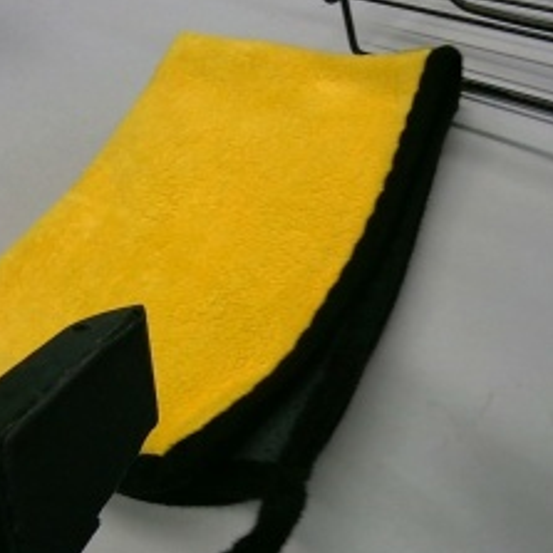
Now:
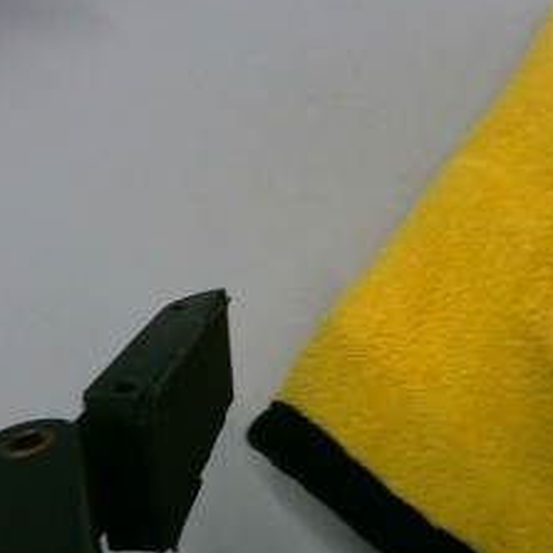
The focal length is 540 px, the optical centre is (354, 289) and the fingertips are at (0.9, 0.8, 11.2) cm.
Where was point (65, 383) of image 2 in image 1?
out of view
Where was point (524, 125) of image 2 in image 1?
[102, 168]
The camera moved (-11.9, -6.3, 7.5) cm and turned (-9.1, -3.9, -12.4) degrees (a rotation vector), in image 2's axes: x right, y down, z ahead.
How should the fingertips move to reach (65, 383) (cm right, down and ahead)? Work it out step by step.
Same point in image 1: out of view, so can't triangulate
Depth ≈ 14.6 cm
Right of the camera = (x − centre x) × depth ÷ focal length = (65 − 354) × 14.6 ÷ 540 = -7.8 cm
Down from the camera = (y − centre y) × depth ÷ focal length = (383 − 289) × 14.6 ÷ 540 = 2.5 cm
From the fingertips = (right, down, depth) − fingertips = (-7.8, 2.5, 14.6) − (0.9, 0.8, 11.2) = (-8.7, 1.7, 3.4) cm
Between the fingers? no
